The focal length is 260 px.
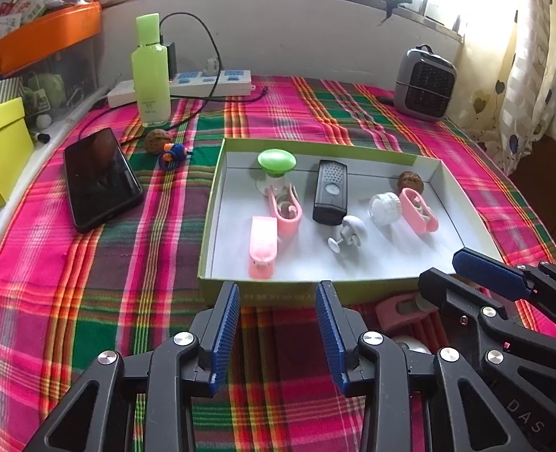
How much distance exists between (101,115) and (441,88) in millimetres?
605

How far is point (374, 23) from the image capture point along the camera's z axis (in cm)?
46.1

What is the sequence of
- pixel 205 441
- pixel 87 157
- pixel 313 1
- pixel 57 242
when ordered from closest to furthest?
1. pixel 205 441
2. pixel 57 242
3. pixel 87 157
4. pixel 313 1

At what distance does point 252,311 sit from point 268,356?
0.032 metres

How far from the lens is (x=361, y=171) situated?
10.40 inches

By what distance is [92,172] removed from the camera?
8.78 inches

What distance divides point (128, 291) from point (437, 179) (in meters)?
0.326

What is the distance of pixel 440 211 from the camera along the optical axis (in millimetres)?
245

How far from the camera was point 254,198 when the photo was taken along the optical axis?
0.230 metres

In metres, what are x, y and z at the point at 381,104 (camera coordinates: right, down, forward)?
(0.200, -0.233, 0.438)

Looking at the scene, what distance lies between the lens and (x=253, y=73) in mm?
533

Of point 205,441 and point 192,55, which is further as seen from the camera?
point 192,55

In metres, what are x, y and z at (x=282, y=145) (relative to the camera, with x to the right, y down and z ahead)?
(0.004, -0.076, 0.238)

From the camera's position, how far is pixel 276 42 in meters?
0.487

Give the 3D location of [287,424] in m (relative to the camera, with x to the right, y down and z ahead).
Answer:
(0.005, 0.114, 0.119)

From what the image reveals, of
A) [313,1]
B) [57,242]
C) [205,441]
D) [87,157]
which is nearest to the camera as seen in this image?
[205,441]

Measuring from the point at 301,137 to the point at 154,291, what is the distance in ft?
0.794

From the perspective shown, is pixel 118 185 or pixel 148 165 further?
pixel 148 165

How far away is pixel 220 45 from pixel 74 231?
50.1 cm

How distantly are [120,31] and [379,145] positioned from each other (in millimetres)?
592

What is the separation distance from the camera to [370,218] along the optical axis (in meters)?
0.227

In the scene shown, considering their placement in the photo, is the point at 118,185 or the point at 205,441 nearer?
the point at 205,441

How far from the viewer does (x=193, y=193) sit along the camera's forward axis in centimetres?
22.8
